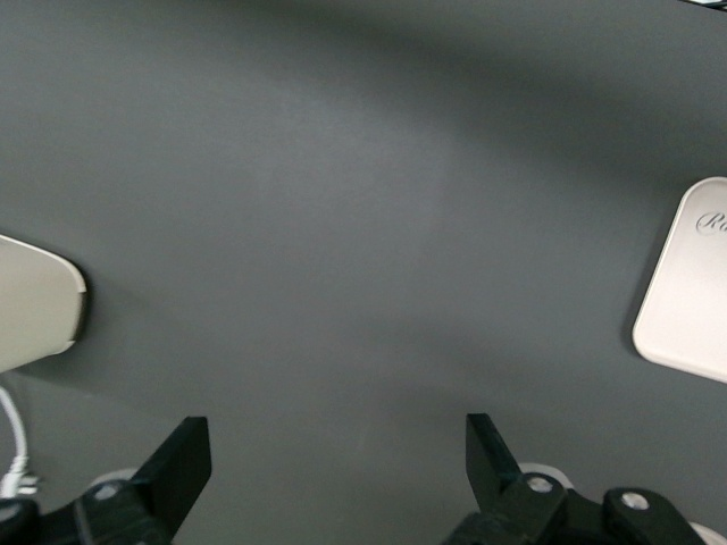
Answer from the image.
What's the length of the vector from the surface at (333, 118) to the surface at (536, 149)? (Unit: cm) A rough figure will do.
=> 24 cm.
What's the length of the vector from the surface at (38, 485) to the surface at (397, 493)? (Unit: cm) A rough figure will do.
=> 52 cm.
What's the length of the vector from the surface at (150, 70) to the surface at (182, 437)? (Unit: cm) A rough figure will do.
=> 55 cm.
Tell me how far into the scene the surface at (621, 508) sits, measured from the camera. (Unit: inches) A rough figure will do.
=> 4 in.
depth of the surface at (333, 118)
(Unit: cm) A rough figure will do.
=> 53 cm.
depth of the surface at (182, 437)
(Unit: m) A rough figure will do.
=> 0.13 m.
